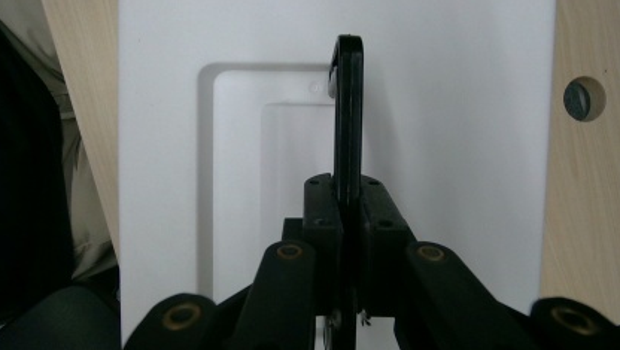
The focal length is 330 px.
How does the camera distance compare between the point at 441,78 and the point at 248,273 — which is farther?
the point at 248,273

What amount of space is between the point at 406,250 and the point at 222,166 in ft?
0.362

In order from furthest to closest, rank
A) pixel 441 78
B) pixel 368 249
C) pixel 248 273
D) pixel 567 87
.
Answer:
1. pixel 567 87
2. pixel 248 273
3. pixel 441 78
4. pixel 368 249

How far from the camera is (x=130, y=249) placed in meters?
0.159

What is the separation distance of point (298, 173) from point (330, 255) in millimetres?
76

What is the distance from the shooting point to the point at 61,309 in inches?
11.26

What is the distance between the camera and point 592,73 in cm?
35.3

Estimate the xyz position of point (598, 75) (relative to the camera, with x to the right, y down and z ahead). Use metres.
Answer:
(0.315, -0.109, 0.353)

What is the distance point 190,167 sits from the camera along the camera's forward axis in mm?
154

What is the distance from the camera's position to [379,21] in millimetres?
137

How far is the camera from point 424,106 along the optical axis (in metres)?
0.142

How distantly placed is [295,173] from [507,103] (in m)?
0.097

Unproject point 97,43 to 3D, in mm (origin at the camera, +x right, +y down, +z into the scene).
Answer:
(-207, -128, 312)

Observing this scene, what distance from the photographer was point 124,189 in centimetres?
15.4

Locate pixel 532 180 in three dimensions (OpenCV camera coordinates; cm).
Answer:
(10.0, 0.3, 14.6)

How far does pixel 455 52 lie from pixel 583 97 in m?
0.325

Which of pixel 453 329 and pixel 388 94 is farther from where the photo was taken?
pixel 388 94

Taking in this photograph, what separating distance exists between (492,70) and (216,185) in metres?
0.135

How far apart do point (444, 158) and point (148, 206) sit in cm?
14.0

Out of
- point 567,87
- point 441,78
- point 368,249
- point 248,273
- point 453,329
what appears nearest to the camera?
point 453,329

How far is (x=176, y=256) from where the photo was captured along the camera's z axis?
160mm

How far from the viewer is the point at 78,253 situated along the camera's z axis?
40.6 centimetres

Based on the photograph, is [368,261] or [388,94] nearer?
[368,261]
